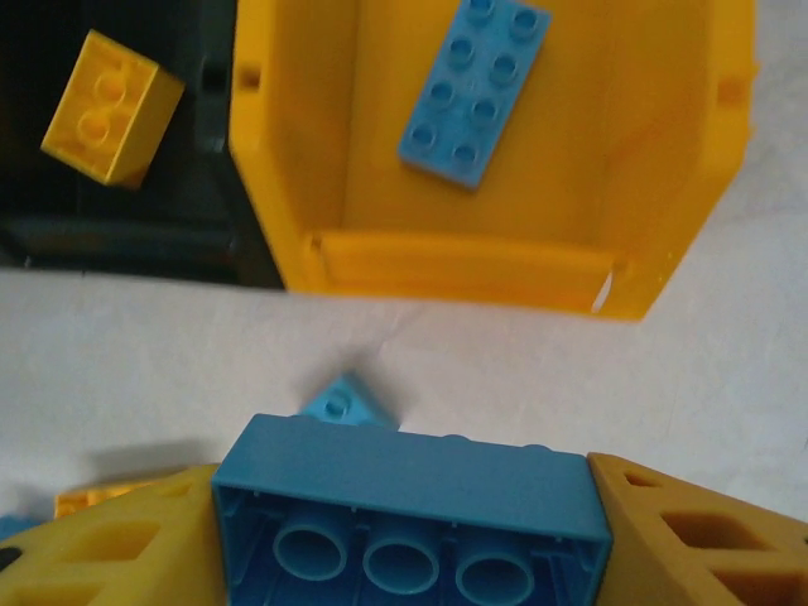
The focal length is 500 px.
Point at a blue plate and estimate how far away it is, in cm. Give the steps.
Position in the image: (476, 92)
Opposite edges: (433, 68), (514, 103)
Size in pixels = √((514 - 433)² + (103 - 68)²) = 88 px
Physical size ≈ 3.1 cm
Depth = focal length × physical size / size in pixels = 500 × 3.1 / 88 = 17.6 cm
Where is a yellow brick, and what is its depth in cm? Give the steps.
Position in the image: (111, 106)
Opposite edges: (84, 175), (139, 54)
Size in pixels = √((139 - 84)² + (175 - 54)²) = 133 px
Physical size ≈ 5.1 cm
Depth = focal length × physical size / size in pixels = 500 × 5.1 / 133 = 19.2 cm
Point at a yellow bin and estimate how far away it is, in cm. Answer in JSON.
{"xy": [455, 270], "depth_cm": 15.9}
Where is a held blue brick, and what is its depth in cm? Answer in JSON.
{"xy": [410, 499], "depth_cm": 7.2}
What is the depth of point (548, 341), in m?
0.19
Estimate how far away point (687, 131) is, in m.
0.12
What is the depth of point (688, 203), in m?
0.12
